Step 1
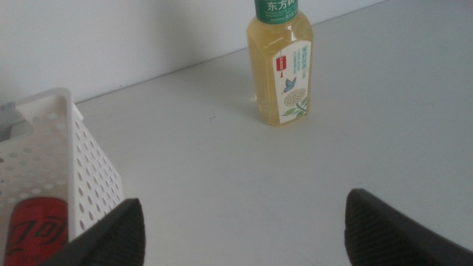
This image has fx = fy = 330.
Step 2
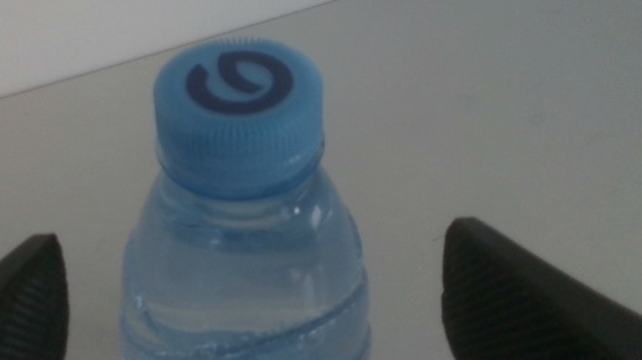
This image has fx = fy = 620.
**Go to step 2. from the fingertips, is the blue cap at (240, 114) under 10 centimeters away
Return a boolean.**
False

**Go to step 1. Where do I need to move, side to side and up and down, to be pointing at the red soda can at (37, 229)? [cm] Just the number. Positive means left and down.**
19.8, 13.7

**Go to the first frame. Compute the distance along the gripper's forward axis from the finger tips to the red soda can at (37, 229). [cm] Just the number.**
17.2

